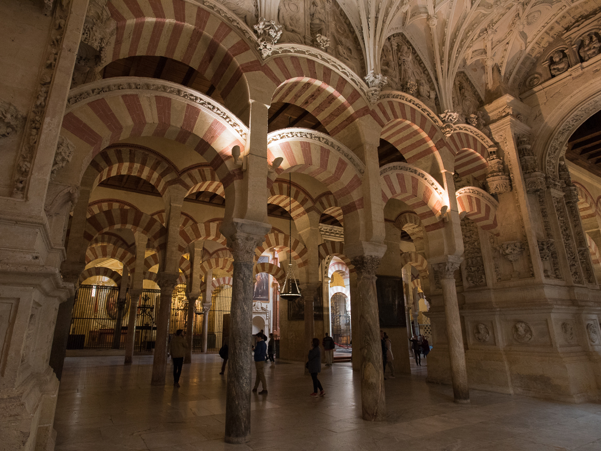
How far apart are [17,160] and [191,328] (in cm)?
914

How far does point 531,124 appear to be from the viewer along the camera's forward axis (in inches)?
324

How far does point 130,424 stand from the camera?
12.6 ft

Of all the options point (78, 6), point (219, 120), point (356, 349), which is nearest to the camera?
point (78, 6)

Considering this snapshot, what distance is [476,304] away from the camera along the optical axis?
734cm

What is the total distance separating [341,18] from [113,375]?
8.31 metres

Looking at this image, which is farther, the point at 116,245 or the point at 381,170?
the point at 116,245

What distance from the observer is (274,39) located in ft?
15.3

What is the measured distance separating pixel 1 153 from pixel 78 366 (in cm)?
911

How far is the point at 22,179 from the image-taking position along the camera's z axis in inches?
91.0

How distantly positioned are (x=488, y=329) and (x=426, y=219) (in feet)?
8.58

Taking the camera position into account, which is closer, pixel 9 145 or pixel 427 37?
pixel 9 145

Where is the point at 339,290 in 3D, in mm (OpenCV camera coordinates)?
(2299, 3878, 21587)

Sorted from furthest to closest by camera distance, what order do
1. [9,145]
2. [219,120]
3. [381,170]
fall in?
[381,170], [219,120], [9,145]

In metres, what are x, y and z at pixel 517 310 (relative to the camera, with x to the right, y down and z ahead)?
(3.94, 1.55, 6.74)

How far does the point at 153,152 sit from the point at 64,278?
287 centimetres

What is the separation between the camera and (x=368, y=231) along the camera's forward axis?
5092mm

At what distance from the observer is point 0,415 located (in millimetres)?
1934

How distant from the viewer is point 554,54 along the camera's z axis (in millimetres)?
8046

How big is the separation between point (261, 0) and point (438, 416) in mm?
5834

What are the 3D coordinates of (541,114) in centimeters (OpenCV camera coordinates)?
(525, -242, 812)

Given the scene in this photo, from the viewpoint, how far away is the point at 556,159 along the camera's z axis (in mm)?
7859

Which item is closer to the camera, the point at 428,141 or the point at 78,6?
the point at 78,6
